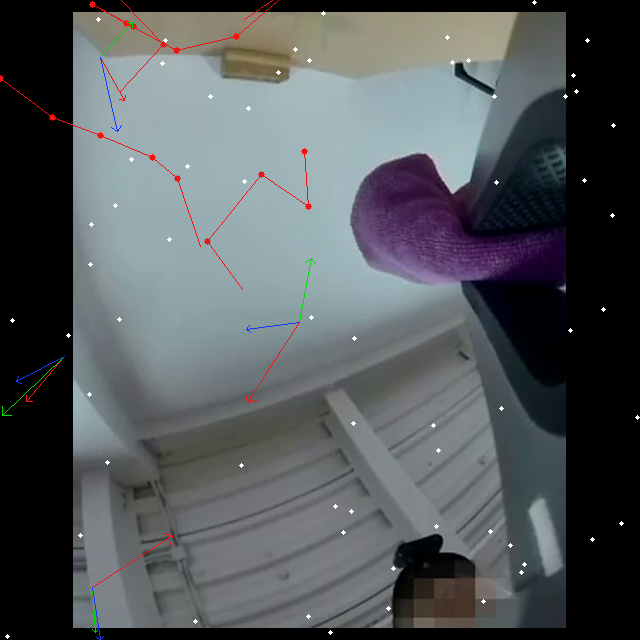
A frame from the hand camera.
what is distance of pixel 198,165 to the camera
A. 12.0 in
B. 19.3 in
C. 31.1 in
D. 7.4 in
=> C
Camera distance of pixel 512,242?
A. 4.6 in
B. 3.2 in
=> B
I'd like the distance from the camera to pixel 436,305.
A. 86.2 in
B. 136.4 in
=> A
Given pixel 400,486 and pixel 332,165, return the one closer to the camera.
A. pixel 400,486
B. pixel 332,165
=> B
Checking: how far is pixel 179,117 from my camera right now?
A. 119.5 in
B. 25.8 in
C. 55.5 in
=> B
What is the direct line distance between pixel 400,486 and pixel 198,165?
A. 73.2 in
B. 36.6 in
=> A
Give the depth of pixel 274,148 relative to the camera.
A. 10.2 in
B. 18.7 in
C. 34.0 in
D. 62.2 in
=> C
